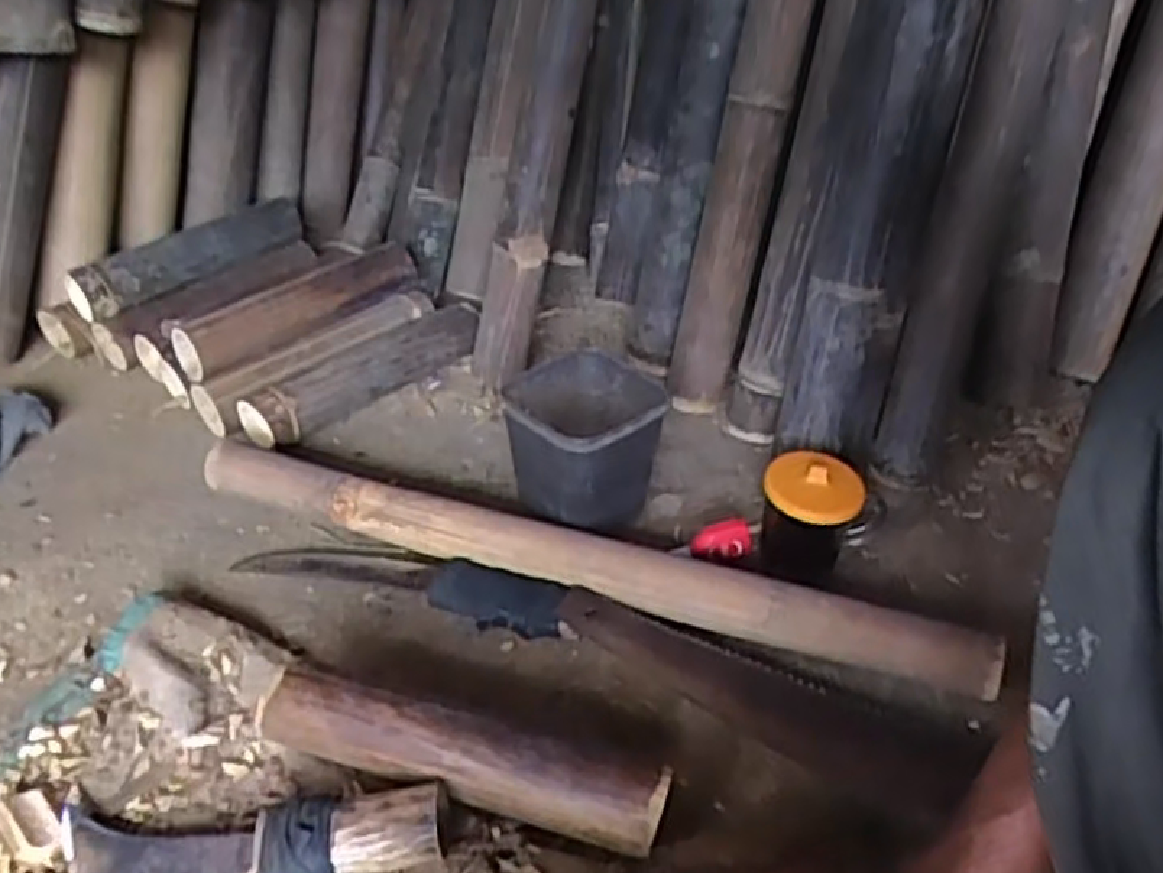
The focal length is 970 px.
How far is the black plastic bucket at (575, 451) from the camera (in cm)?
83.3
